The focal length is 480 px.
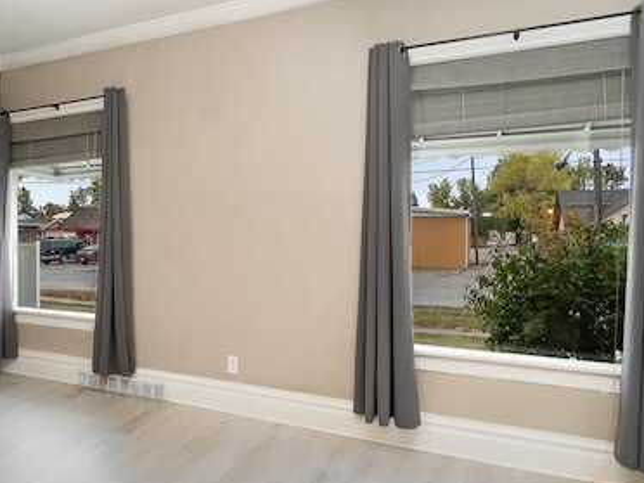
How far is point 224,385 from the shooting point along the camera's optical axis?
125 inches

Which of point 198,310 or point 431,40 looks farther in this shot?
point 198,310

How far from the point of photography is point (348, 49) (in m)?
2.85

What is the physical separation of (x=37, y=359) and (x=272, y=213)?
2.40m

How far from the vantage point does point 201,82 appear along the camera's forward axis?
3.16 metres

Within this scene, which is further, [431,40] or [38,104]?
[38,104]

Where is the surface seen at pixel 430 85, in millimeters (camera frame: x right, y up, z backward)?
(563, 847, -2708)

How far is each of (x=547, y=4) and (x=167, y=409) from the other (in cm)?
320

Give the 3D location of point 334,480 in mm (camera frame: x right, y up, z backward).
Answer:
(44, -1157, -2408)

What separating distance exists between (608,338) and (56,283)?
385 centimetres

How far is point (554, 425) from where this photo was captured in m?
2.61

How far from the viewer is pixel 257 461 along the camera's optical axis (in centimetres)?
254

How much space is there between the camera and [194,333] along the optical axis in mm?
3234

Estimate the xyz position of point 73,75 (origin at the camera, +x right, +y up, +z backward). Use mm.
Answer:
(-1978, 1322, -3529)

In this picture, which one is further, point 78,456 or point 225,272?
point 225,272

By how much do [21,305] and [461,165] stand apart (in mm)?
3669

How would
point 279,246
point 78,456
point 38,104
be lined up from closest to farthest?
point 78,456 → point 279,246 → point 38,104

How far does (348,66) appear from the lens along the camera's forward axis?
9.34 ft

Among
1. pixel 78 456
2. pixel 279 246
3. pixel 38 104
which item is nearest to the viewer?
pixel 78 456

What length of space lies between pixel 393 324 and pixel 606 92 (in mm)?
1514

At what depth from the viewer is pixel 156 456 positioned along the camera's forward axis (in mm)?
2504

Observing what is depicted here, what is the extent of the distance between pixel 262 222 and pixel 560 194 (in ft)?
5.39

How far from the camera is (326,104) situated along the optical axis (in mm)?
2897
